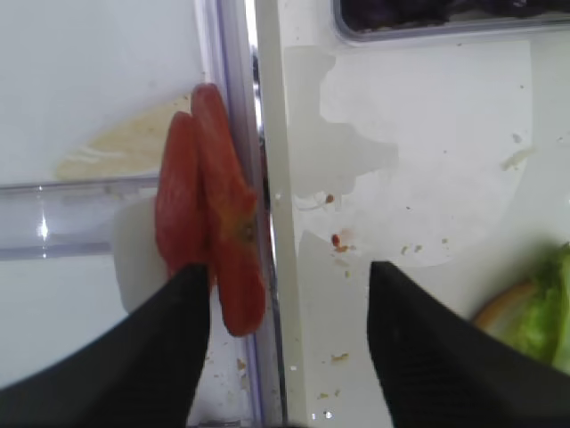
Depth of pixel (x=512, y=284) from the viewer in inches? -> approx. 8.0 in
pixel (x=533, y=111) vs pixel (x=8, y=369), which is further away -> pixel (x=8, y=369)
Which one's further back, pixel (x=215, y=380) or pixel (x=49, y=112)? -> pixel (x=215, y=380)
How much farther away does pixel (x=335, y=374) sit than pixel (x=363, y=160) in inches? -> approx. 1.1 in
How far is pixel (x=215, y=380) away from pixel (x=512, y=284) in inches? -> approx. 5.9 in
